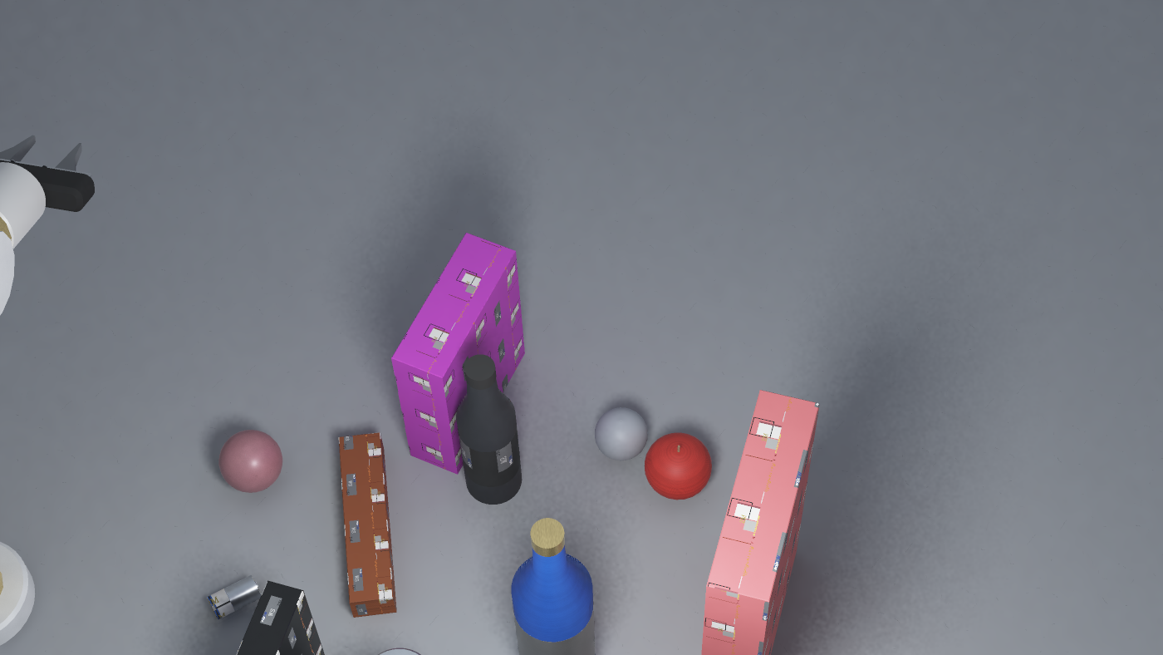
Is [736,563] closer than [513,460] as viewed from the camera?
Yes

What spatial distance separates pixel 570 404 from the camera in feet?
7.116

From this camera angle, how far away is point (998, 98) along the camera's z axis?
2.383 m

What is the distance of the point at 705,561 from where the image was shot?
2064 mm

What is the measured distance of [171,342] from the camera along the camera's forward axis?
222.4 cm

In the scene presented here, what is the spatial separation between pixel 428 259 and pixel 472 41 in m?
0.328

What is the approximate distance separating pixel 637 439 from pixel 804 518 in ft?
0.637

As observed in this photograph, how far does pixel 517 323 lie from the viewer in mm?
2134

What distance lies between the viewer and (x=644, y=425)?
82.82 inches

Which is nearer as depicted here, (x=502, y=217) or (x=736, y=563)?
(x=736, y=563)

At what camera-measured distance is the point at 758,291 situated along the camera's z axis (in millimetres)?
2243

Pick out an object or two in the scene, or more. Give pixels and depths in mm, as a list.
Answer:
- ball (620, 434): 2087 mm

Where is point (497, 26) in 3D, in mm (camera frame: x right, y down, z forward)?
(-105, -373, 2461)

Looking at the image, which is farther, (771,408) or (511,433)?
(511,433)

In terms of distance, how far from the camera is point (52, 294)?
226.1 cm

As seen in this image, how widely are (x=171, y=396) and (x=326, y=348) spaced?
177 millimetres

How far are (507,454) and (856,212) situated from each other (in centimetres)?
54.4

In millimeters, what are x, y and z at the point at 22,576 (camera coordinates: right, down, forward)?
(-572, 255, 2034)
